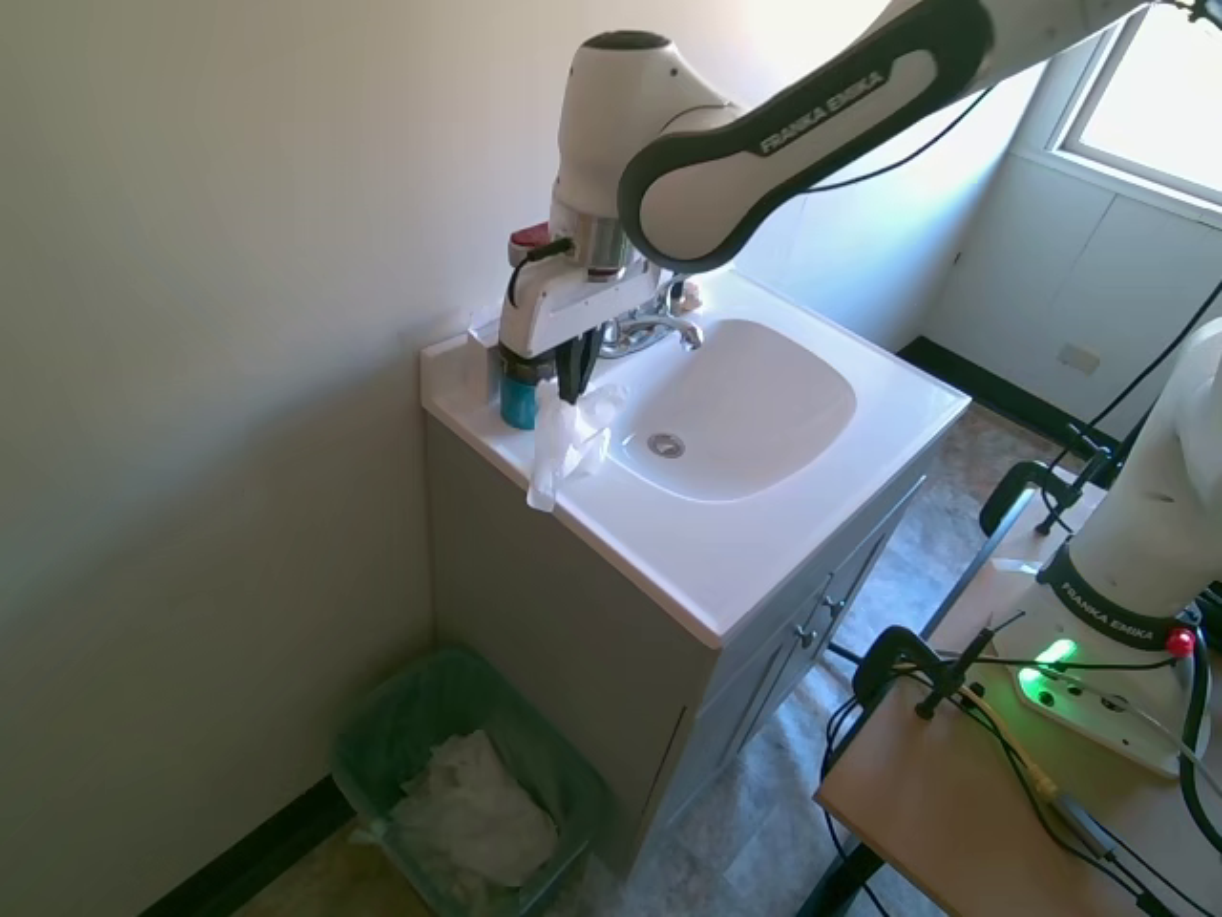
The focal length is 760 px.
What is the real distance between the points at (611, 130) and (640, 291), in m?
0.199
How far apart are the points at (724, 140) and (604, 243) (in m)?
0.167
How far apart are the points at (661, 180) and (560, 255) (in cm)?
15.7
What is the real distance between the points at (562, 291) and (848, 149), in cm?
26.6
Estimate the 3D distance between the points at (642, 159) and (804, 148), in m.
0.110
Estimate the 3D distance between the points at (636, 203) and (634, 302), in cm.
23.4
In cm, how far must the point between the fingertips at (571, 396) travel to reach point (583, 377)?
3.3
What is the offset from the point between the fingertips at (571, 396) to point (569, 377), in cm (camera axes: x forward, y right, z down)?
-3.3, 0.0, -1.7
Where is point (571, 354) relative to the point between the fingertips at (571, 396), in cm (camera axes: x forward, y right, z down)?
-5.8, 0.3, -3.7
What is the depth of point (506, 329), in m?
0.670
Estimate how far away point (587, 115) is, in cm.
58.8
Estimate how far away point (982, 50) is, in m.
0.459
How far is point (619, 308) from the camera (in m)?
0.752
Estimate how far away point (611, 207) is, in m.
0.630
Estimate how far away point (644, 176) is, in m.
0.527
